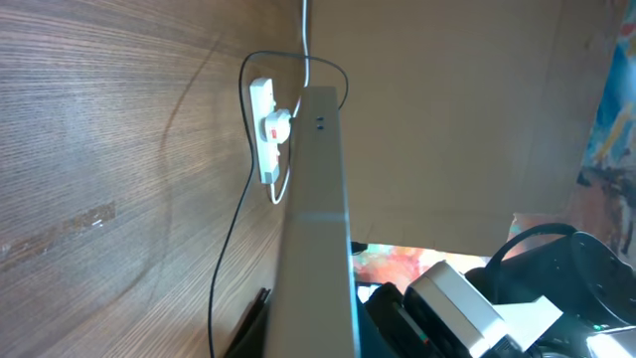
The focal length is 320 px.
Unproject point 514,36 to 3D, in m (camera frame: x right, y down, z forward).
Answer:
(0.504, -0.370, 0.823)

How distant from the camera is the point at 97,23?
9.58 inches

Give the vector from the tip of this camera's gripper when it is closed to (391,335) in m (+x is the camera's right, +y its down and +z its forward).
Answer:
(0.044, 0.058, 0.095)

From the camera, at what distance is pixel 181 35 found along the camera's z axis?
343mm

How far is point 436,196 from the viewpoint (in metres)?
0.994

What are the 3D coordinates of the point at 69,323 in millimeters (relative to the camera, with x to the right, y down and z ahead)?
(-194, 112, 247)

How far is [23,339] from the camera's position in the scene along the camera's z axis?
0.216 metres

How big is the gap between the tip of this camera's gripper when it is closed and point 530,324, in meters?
0.121

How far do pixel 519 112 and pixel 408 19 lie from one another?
0.396 m

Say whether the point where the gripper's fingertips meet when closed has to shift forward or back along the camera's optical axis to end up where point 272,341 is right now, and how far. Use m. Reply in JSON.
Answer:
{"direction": "back", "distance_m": 0.037}

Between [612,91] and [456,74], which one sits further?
[612,91]

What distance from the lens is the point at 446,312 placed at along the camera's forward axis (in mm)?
152

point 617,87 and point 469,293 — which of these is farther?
point 617,87

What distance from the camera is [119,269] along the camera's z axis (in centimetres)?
29.3

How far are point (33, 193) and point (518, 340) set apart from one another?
29.1cm

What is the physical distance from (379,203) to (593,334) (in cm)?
84.1

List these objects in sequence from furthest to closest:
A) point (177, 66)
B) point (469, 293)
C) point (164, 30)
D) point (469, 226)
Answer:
1. point (469, 226)
2. point (177, 66)
3. point (164, 30)
4. point (469, 293)

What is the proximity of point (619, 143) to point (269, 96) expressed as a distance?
9.034 feet

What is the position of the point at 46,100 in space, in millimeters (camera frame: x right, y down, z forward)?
(-182, -53, 213)

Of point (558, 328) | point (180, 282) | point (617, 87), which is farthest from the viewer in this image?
point (617, 87)

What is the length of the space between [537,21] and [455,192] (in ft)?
1.610

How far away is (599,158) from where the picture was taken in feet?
7.467

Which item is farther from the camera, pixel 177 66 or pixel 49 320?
pixel 177 66

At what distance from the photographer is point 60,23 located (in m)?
0.216

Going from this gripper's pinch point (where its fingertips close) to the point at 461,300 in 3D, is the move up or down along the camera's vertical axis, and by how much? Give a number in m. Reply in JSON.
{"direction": "down", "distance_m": 0.023}

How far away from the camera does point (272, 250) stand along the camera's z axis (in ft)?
2.499

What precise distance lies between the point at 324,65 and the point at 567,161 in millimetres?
738
